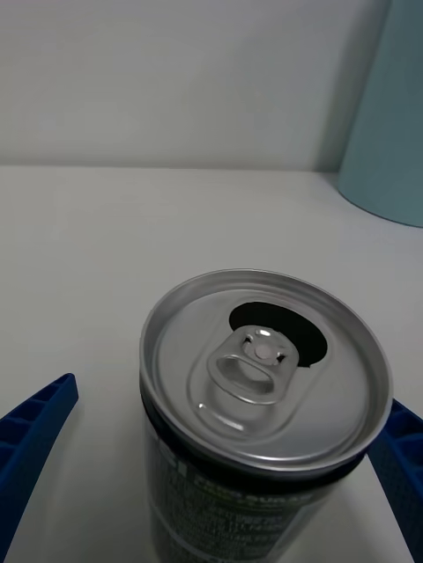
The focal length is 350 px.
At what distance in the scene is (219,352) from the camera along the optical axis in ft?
0.245

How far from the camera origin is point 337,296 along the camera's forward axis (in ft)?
0.816

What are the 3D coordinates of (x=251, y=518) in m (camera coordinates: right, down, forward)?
(0.008, 0.045, 0.066)

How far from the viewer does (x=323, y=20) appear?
350 millimetres

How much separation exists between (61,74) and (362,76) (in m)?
0.326

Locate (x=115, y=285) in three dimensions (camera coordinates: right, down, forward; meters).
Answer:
(-0.065, 0.001, 0.240)

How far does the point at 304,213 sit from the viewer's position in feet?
1.175

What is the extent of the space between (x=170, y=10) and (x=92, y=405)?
36.2cm

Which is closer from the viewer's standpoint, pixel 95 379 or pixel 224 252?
pixel 95 379

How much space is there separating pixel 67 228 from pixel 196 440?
10.98 inches

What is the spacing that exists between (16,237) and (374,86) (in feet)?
1.160

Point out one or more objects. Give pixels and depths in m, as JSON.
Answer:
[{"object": "can", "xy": [264, 369], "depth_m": 0.071}]

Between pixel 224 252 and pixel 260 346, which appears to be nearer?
pixel 260 346

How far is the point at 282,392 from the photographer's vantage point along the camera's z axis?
0.068m

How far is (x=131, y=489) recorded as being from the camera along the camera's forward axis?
135mm

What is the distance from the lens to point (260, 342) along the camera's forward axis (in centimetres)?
7.8

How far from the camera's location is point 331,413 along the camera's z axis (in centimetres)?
6.7

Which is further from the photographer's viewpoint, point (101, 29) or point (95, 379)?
point (101, 29)
